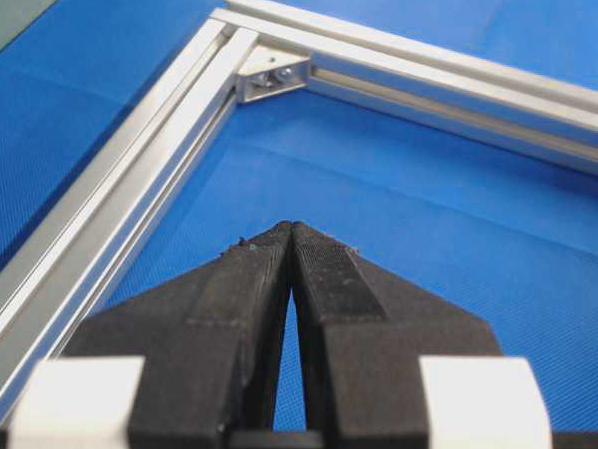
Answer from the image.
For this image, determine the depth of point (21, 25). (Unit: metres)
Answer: About 0.352 m.
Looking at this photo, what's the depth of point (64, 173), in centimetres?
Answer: The depth is 28.8 cm.
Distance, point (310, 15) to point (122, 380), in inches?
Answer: Roughly 11.3 in.
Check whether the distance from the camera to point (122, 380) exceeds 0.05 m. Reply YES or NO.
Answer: YES
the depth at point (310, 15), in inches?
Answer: Somewhere near 12.7 in.
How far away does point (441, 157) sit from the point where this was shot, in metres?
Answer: Depth: 0.310 m.
